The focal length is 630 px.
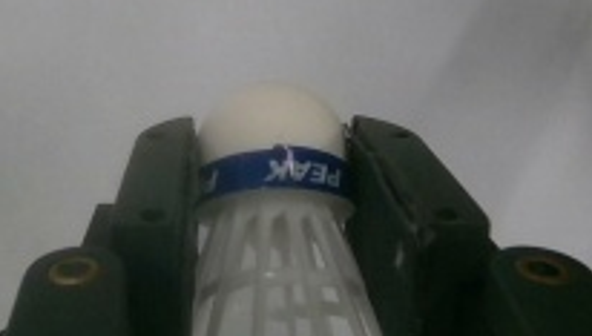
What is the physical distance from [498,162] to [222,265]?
161 millimetres

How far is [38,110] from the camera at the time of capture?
0.155 metres

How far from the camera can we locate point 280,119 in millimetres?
102

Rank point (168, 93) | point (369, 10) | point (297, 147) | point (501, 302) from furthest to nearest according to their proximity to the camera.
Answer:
point (369, 10) → point (168, 93) → point (297, 147) → point (501, 302)

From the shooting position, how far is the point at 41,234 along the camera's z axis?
14.8cm

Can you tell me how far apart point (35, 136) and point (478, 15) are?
0.554ft

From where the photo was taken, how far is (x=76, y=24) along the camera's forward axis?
0.165 metres

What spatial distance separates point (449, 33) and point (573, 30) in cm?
6.6

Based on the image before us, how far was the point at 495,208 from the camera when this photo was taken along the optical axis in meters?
0.222

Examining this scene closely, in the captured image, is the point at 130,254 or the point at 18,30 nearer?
the point at 130,254

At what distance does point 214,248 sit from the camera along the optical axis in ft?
0.299

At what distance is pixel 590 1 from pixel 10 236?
0.248 m

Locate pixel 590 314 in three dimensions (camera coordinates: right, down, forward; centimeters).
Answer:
(3.0, 1.5, 6.9)

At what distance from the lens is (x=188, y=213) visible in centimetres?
8.3

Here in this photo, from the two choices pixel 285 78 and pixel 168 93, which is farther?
pixel 285 78

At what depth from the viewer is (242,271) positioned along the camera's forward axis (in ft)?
0.286

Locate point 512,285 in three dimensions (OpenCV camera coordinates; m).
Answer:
(0.023, 0.013, 0.072)

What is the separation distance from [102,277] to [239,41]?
0.433 ft

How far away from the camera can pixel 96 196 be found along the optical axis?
0.157 metres

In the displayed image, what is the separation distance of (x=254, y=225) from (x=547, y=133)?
182 mm

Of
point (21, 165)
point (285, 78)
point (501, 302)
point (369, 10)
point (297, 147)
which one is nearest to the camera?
point (501, 302)

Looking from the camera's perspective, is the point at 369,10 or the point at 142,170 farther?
the point at 369,10

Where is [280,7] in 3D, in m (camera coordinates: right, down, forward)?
(-0.006, -0.052, 0.200)
